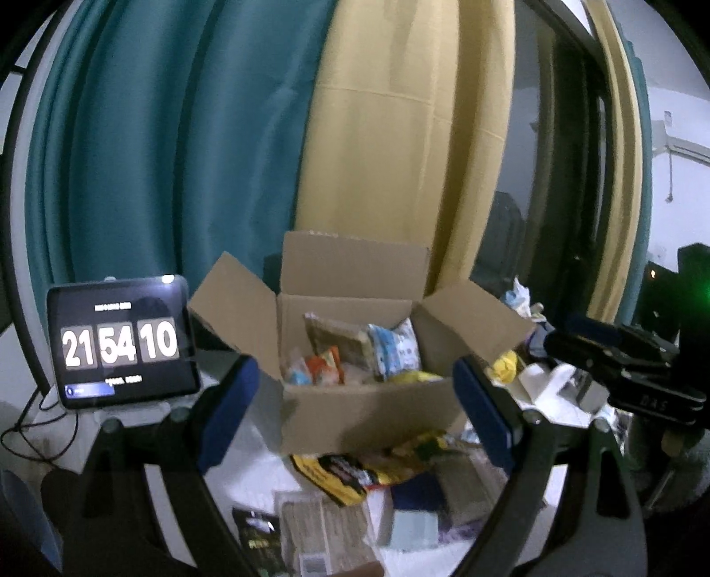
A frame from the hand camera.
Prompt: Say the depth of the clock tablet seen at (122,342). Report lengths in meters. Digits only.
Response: 0.270

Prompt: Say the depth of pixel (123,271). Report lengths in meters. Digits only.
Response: 0.329

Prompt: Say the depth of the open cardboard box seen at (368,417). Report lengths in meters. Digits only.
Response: 0.270

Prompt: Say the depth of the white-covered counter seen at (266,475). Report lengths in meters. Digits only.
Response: 0.252

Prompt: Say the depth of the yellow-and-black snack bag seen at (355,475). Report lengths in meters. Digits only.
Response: 0.249

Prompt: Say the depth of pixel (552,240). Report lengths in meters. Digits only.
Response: 1.003

